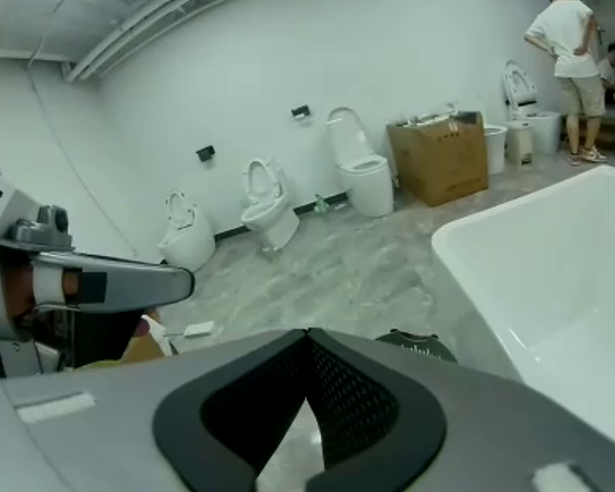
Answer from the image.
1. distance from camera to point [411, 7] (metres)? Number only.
1.485
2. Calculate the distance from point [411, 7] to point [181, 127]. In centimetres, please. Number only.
263.9
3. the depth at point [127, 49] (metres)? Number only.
1.671
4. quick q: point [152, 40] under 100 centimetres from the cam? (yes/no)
no
